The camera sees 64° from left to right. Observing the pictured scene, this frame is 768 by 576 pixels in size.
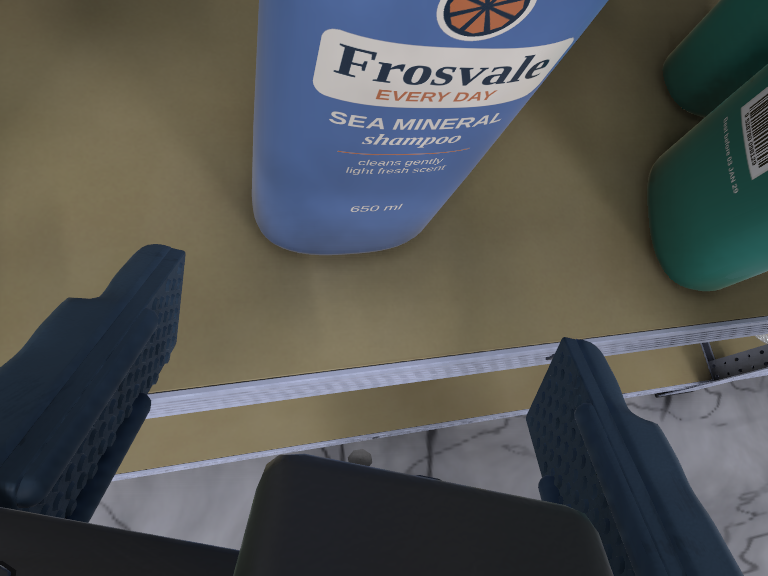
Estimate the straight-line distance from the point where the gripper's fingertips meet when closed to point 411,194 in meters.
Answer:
0.09

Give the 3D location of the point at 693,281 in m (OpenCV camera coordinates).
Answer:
(0.158, -0.003, 0.313)

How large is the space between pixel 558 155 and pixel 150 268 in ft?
0.84

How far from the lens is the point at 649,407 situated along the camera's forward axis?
849 millimetres

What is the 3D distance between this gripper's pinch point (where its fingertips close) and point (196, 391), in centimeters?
11.8

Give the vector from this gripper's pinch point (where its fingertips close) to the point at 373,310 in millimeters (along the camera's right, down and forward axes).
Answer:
(-1, -3, 120)

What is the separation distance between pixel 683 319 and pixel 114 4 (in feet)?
1.07

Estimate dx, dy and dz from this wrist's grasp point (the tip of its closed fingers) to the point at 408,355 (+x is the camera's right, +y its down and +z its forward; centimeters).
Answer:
(1.5, 1.7, 11.7)

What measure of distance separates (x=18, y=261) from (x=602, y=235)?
27.4 centimetres

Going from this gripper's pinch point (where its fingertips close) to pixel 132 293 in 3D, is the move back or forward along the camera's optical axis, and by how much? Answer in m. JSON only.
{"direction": "back", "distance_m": 0.033}

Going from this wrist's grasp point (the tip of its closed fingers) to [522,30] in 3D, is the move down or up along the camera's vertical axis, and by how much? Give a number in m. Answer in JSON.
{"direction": "up", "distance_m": 0.076}

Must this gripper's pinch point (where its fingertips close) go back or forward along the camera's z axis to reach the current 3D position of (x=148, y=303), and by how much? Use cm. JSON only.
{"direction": "back", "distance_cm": 3.3}

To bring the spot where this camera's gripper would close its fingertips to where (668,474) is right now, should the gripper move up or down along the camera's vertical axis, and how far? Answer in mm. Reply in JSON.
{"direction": "down", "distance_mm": 22}

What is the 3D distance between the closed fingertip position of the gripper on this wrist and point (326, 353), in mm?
111

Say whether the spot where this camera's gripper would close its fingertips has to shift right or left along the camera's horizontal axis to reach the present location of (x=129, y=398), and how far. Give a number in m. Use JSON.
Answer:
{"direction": "left", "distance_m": 0.047}

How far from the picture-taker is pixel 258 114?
20.2 centimetres

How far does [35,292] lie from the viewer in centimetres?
24.4

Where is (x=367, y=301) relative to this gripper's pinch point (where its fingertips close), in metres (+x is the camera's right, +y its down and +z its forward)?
(-0.003, -0.007, 0.121)

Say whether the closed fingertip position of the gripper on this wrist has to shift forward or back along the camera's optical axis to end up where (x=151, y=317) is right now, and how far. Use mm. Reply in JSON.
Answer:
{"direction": "back", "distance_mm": 36}

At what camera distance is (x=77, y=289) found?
9.79 inches
